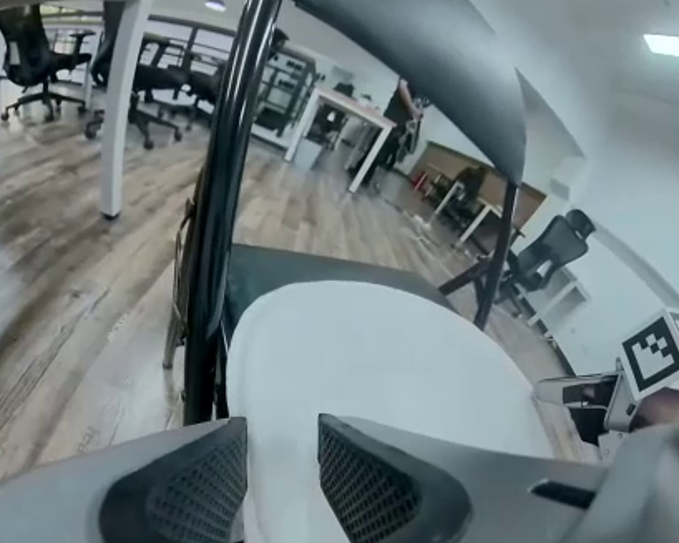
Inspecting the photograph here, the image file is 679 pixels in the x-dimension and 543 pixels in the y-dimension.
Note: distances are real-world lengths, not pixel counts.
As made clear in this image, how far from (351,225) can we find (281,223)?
0.60m

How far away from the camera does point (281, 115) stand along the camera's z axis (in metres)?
2.47

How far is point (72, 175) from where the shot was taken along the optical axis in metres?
0.65

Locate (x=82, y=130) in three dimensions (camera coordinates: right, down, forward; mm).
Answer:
(-1490, -939, 934)

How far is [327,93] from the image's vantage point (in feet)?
6.35

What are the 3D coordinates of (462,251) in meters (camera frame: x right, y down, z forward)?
(1.566, -0.264, 3.197)

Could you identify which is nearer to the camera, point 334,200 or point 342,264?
point 342,264

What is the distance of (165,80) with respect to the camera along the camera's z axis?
1010 mm

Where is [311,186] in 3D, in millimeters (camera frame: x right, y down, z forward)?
(-201, -658, 1908)

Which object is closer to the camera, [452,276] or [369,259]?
[369,259]

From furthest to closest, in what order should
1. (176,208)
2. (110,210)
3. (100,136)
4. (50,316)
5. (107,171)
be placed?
(100,136), (176,208), (110,210), (107,171), (50,316)

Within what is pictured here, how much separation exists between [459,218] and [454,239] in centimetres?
87.8

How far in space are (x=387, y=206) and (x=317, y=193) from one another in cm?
110.1

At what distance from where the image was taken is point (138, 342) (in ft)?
1.39

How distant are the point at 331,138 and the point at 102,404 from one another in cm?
497.6

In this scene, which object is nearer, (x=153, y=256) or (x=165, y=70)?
(x=153, y=256)

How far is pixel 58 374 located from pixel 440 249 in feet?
9.11

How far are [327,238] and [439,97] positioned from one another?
1.10m

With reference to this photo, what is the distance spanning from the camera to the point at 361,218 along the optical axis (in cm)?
191.6

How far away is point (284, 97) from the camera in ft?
7.79

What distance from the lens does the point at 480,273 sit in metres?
0.41

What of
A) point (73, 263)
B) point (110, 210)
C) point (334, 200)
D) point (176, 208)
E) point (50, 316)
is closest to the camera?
point (50, 316)

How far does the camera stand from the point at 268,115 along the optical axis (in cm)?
247.5
